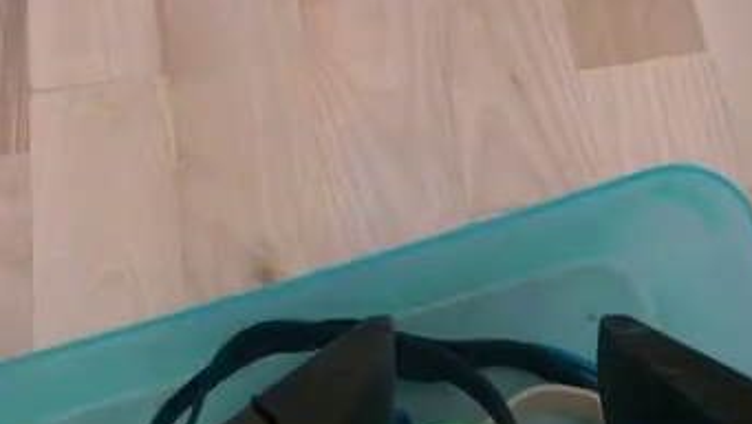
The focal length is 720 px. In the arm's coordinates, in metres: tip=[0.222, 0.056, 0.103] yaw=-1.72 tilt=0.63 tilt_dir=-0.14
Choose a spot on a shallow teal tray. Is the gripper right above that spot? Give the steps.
Shallow teal tray: pixel (645, 248)
Going straight down, the gripper lands at: (463, 379)
Offset right in the image ≈ 0.060 m
Offset up in the image ≈ 0.042 m
Image right, in the arm's axes = (cos(yaw), sin(yaw)) = (cos(-1.72), sin(-1.72)) = (-0.149, -0.989)
Image up, in the arm's axes = (-sin(yaw), cos(yaw)) = (0.989, -0.149)
Move = offset right × image right + offset up × image up = 0.060 × (-0.149, -0.989) + 0.042 × (0.989, -0.149) = (0.033, -0.066) m
Target = tip + move = (0.222, 0.056) + (0.033, -0.066) = (0.255, -0.010) m
Length of the move = √(0.033² + (-0.066)²) = 0.074 m
Lined up (within 0.02 m)? 0.074 ≥ 0.02, so no
